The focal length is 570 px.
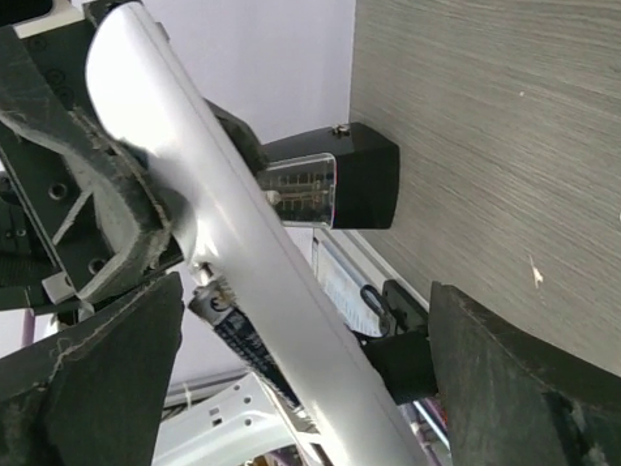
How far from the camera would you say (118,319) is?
0.11 meters

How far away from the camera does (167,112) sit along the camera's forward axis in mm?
135

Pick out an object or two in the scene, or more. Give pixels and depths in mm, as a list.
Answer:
- remote control (242, 238): 132 mm

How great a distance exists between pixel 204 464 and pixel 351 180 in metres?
0.28

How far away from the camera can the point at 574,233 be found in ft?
1.18

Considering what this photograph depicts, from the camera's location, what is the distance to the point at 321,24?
654 millimetres

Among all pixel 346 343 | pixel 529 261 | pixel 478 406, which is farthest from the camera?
pixel 529 261

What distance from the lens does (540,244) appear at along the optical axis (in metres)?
0.39

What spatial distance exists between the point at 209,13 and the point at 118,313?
0.56 meters

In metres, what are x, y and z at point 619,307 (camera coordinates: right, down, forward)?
(0.185, 0.045, 0.336)

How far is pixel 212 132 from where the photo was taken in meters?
0.14

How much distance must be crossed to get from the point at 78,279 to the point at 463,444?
13.5 cm

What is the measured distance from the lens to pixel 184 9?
59.2 cm

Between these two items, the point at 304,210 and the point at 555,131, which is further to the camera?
the point at 304,210

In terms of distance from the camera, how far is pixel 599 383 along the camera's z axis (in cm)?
8.0

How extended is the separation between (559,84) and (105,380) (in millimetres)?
343

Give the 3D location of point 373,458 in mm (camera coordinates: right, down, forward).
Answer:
(14, 52, 130)
